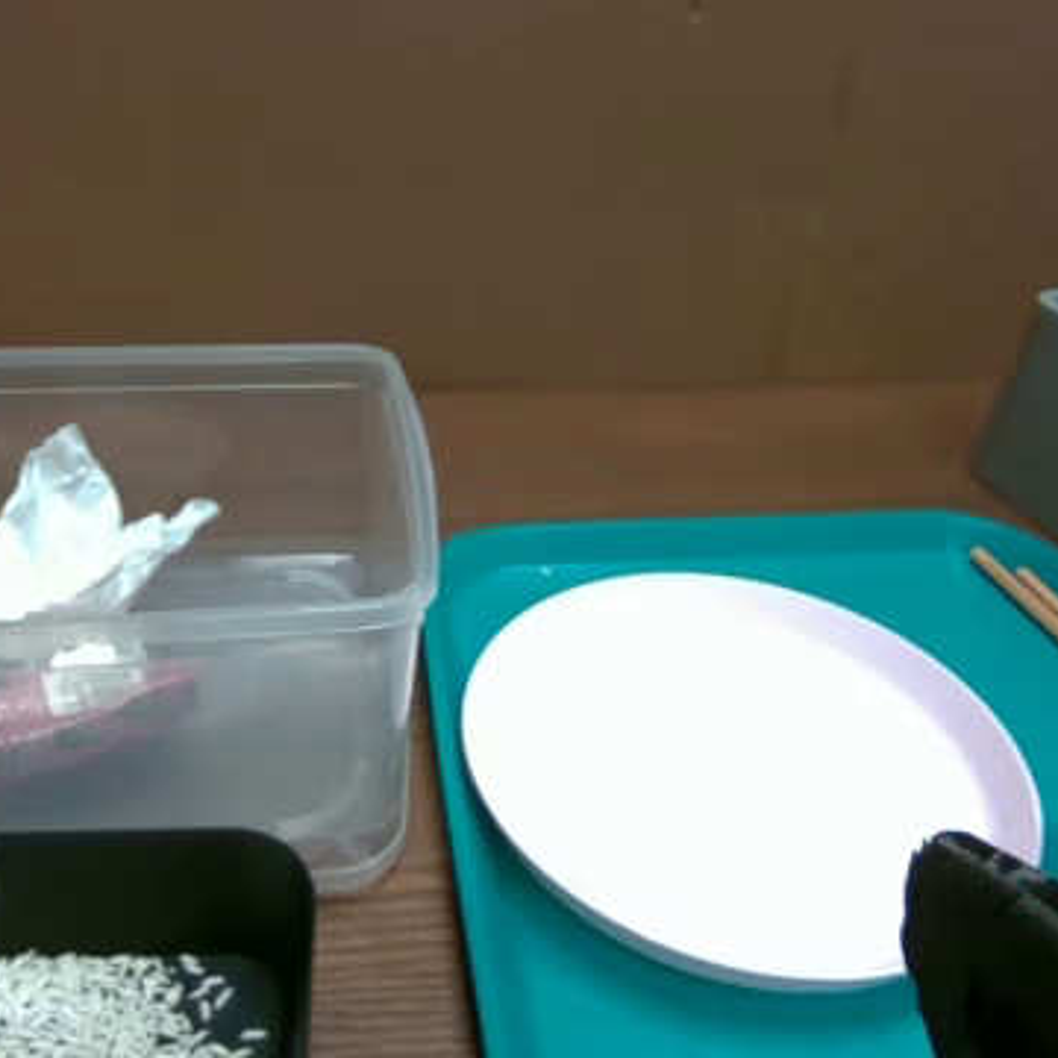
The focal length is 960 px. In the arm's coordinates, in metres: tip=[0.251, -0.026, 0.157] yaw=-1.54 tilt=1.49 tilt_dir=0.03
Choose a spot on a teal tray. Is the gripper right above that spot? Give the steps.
Teal tray: pixel (574, 994)
Where the gripper would land: below the picture
Gap right in the picture ≈ 0.042 m
Gap up in the picture ≈ 0.098 m
Picture right, in the arm's axes = (cos(yaw), sin(yaw)) = (cos(-1.54), sin(-1.54)) = (0.031, -1.000)
Picture up, in the arm's axes = (-sin(yaw), cos(yaw)) = (1.000, 0.031)
Move = gap right * picture right + gap up * picture up = 0.042 * (0.031, -1.000) + 0.098 * (1.000, 0.031) = (0.099, -0.039) m
Target = tip + move = (0.251, -0.026) + (0.099, -0.039) = (0.350, -0.065) m
Length of the move = sqrt(0.099^2 + (-0.039)^2) = 0.106 m
Lined up (within 0.02 m)? 0.106 >= 0.02, so no
